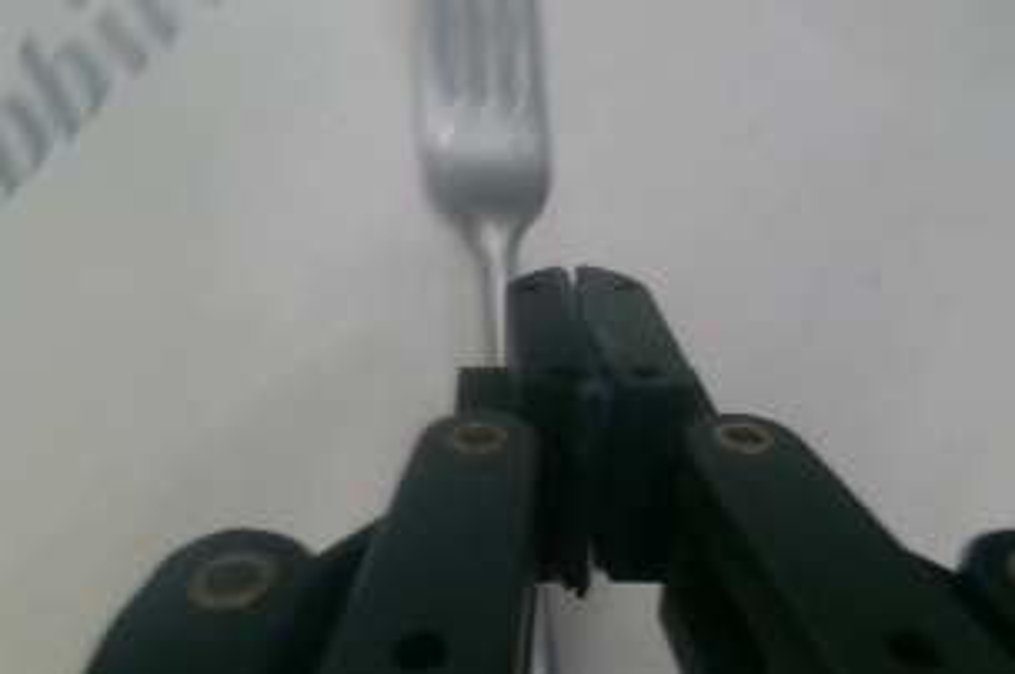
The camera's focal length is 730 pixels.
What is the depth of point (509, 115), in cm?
13.6
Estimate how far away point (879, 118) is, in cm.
15.4
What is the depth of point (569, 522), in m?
0.088
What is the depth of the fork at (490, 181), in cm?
13.5
